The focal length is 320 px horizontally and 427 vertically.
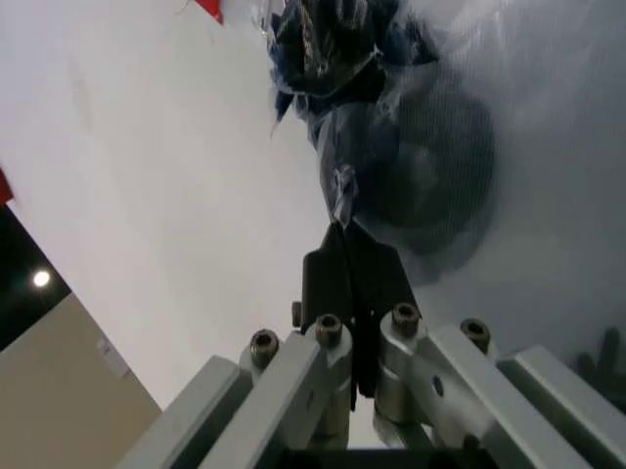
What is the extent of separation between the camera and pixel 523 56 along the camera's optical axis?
103 millimetres

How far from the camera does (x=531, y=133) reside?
0.349ft

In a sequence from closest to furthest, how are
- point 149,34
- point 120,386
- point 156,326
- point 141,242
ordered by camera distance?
point 149,34, point 141,242, point 156,326, point 120,386

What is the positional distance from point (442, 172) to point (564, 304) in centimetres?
5.5

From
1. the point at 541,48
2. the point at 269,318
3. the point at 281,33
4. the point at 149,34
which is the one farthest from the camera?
the point at 269,318

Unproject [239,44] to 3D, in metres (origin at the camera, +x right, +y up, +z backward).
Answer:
(-0.044, 0.088, -0.195)

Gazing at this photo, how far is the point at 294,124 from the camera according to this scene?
194 mm

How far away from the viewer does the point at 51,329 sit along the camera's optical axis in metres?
1.892

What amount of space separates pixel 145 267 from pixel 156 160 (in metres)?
0.173

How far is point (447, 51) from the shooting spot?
0.381 ft

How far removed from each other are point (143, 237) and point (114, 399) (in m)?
1.897

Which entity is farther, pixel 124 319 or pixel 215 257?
pixel 124 319

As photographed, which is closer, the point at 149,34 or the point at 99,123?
the point at 149,34

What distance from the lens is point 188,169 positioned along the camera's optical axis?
0.280 metres

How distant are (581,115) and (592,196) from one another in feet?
0.066

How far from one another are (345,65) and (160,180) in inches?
9.91

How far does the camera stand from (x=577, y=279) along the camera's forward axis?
0.108m

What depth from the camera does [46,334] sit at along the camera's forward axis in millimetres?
1873

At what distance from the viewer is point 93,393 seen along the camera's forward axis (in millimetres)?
1839

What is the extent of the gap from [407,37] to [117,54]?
0.856 feet

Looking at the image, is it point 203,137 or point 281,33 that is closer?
point 281,33

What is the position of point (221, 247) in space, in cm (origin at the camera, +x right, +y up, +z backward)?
(-8.4, -0.9, -30.0)

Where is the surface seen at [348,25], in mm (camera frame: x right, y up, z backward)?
(15, 61, -124)
